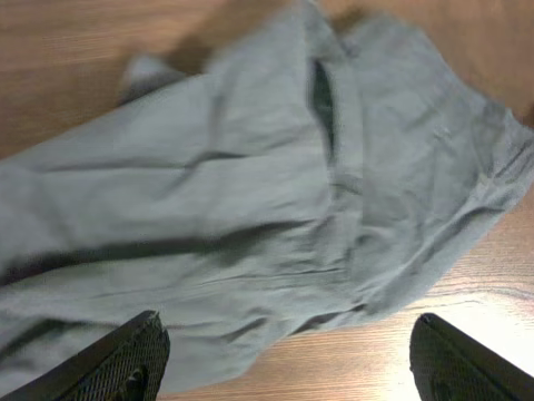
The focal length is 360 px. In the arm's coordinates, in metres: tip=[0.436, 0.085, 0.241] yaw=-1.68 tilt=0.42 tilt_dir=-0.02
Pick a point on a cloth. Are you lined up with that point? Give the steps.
Cloth: pixel (210, 212)
Where the gripper would land: (298, 239)
Error right in the image ≈ -0.075 m
Error up in the image ≈ 0.022 m
Image right, in the arm's axes = (cos(yaw), sin(yaw)) = (cos(-1.68), sin(-1.68)) = (-0.109, -0.994)
Image up, in the arm's axes = (-sin(yaw), cos(yaw)) = (0.994, -0.109)
Move = error right · image right + error up · image up = -0.075 · (-0.109, -0.994) + 0.022 · (0.994, -0.109) = (0.030, 0.072) m
Target = tip + move = (0.436, 0.085) + (0.030, 0.072) = (0.466, 0.157) m
Distance to move = √(0.030² + 0.072²) = 0.078 m
Lined up (within 0.02 m)? 0.078 ≥ 0.02, so no
